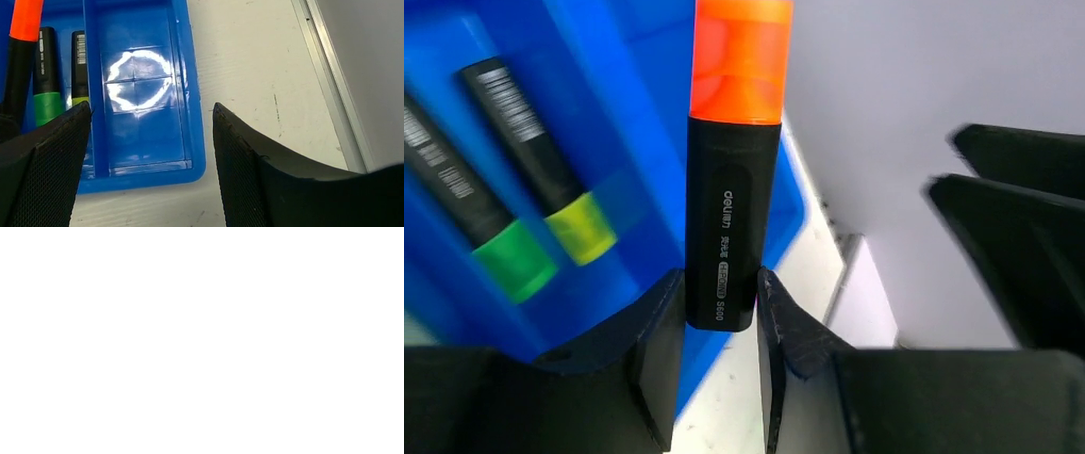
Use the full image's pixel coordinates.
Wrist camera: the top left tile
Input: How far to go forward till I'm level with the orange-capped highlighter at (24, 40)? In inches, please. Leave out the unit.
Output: 2
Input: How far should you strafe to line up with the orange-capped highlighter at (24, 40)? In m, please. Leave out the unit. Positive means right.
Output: -0.08
